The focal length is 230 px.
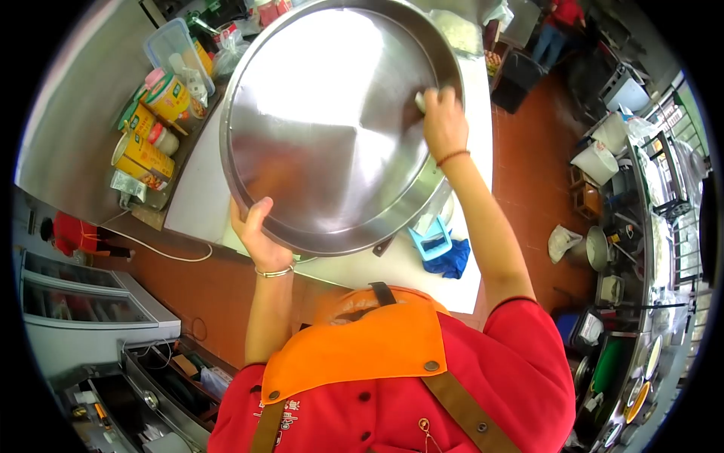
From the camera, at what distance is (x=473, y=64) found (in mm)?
848

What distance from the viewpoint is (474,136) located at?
76.4 cm

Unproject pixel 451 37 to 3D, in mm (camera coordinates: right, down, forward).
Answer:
(446, -984, 820)

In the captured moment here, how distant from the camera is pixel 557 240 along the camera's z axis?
1279 mm

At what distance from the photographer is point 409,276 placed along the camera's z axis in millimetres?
652

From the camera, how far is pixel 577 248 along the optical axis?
1.24 m

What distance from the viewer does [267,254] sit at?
282 mm

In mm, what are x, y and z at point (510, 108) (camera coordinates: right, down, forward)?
(1346, -1116, 1611)

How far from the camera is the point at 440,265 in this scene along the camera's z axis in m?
0.64

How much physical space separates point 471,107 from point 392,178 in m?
0.65

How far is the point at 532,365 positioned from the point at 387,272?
50.8cm

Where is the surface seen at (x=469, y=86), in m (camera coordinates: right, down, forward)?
(0.475, -0.644, 0.822)

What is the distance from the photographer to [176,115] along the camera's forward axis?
1.290ft

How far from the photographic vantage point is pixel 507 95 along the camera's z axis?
152.1cm

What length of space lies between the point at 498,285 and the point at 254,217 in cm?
37.2

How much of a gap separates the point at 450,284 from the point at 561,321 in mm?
1363
